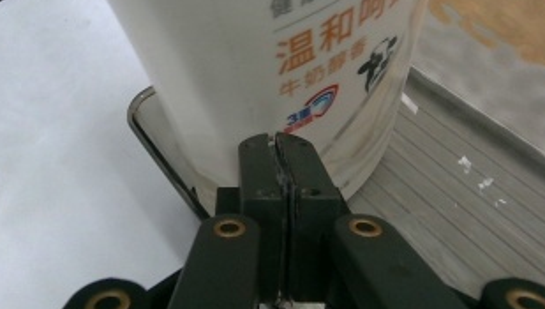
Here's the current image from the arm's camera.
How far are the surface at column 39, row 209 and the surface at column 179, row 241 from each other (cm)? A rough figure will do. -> 8
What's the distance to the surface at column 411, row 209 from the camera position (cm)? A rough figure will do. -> 19
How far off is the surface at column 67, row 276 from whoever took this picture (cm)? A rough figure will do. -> 18
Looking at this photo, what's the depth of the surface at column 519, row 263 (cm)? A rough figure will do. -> 17
